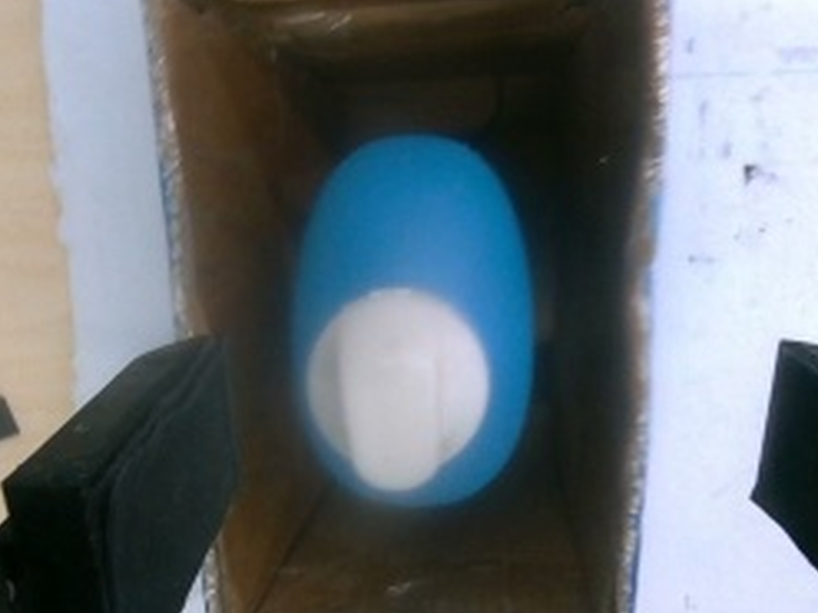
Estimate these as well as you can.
Measured from the camera, is the box @ (349,38) farther or closer than the white cap @ (395,366)? Answer: Farther
Looking at the picture, is the white cap @ (395,366) down or up from the box @ (349,38)? Just say which. Answer: Down
Is the white cap @ (395,366) too wide to be grasped by fingers that can open only to 0.07m? Return a boolean. Answer: False
